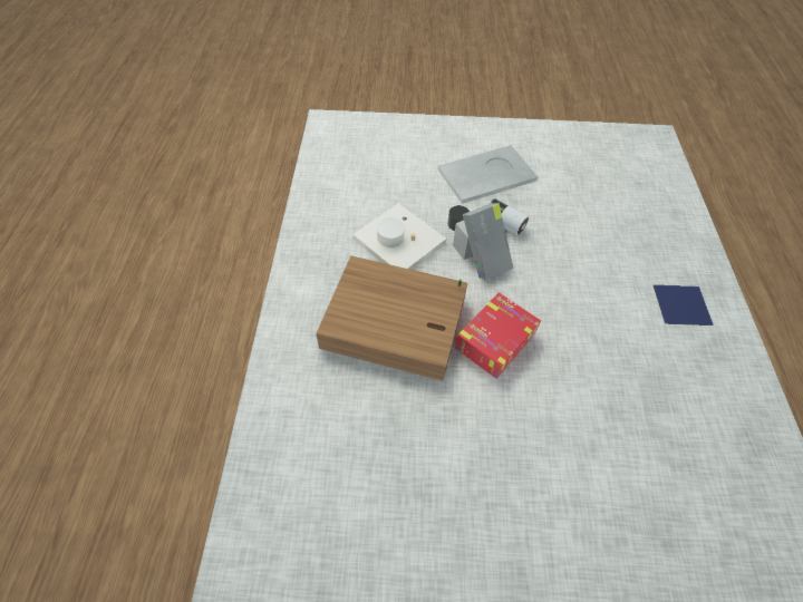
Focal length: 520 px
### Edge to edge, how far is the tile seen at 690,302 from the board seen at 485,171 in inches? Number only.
10.3

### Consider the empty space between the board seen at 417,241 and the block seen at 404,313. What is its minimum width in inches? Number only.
0.3

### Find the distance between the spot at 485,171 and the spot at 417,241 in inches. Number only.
8.0

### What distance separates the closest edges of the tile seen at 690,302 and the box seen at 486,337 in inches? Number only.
7.3

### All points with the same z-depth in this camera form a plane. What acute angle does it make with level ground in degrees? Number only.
35

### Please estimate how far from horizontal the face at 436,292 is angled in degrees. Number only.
0

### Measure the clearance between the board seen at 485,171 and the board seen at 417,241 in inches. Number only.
3.3

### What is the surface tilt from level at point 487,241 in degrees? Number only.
51

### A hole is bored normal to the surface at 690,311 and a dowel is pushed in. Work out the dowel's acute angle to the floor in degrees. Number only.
90

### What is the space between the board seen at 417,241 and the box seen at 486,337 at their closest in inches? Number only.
5.0

